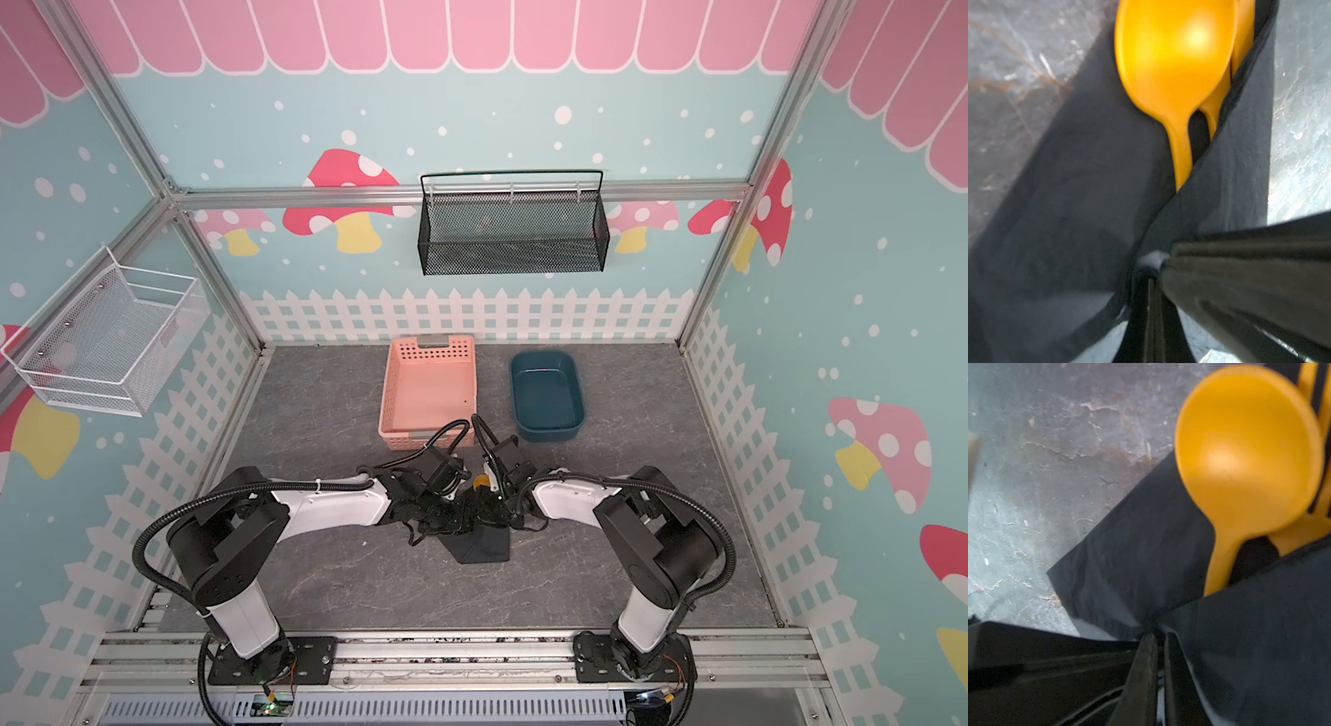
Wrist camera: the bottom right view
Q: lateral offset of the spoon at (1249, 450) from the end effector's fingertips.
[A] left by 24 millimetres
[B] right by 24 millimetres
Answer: B
